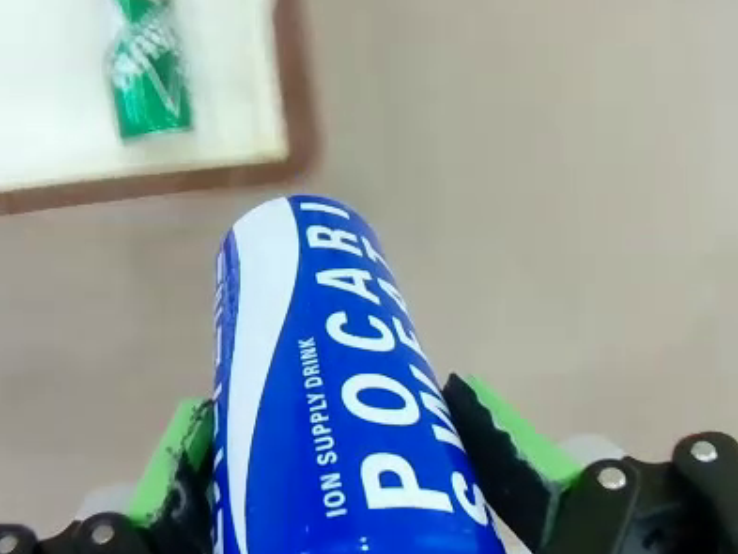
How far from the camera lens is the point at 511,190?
1.680 feet

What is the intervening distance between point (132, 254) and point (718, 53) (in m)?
0.523

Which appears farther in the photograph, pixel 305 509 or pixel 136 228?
pixel 136 228

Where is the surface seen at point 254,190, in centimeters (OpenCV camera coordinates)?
(-8.0, -6.0, 46.7)

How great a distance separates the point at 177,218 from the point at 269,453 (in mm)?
377

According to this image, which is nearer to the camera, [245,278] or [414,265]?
[245,278]

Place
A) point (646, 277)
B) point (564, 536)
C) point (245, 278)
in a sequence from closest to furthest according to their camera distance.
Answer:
1. point (564, 536)
2. point (245, 278)
3. point (646, 277)

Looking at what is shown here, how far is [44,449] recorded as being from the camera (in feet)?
1.535

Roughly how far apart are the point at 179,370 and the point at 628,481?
42.3 cm

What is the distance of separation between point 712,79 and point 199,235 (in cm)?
45.7

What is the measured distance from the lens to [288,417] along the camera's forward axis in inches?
4.63

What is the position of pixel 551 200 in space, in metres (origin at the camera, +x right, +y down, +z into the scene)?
(0.144, -0.059, 0.521)

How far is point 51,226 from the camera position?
17.49 inches

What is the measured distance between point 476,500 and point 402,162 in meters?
0.401

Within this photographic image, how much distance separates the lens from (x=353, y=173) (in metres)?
0.484

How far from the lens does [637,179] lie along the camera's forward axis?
534 millimetres

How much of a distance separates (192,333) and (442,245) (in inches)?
7.69

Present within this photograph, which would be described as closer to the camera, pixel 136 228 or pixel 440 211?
pixel 136 228

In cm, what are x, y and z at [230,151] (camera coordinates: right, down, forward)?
(-9.5, -8.6, 45.3)

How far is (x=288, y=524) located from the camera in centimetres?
9.8

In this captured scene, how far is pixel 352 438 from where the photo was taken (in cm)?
11.1

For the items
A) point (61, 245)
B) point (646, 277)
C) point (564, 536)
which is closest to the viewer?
point (564, 536)

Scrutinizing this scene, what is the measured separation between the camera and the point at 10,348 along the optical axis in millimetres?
451
